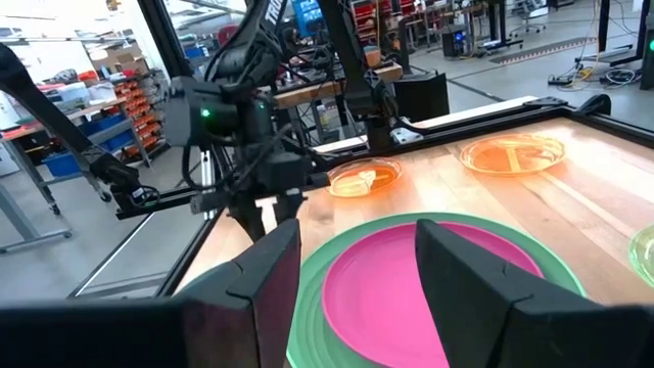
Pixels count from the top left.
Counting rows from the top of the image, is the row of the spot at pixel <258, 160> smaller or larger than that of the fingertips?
Smaller.
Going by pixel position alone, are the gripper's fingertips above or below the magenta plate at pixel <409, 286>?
Above.
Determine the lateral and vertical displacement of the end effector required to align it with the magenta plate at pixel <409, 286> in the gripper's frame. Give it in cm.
Right 7.1 cm, down 15.2 cm.
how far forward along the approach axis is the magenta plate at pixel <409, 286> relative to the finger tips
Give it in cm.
17.1 cm.
